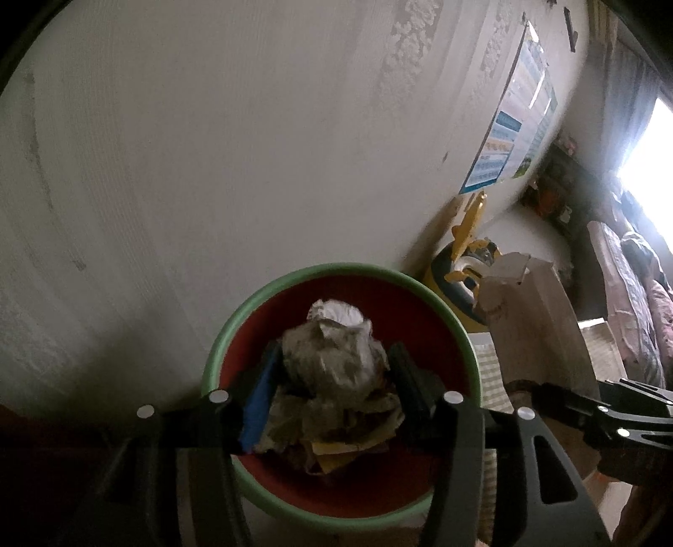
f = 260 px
Query: Estimate depth: pixel (543, 282).
Result: 10.4 cm
Query: Estimate depth: pixel (374, 183).
Result: 37.2 cm
Query: Estimate depth: pixel (154, 253).
Result: 20.9 cm
Query: Estimate depth: pixel (501, 343).
Result: 12.2 cm
Query: Estimate depth: pixel (222, 276).
Result: 30.1 cm
Query: Estimate depth: pixel (262, 418).
Result: 7.8 cm
Query: I want to know how far pixel (262, 418) is from pixel (543, 282).
Result: 14.4 cm
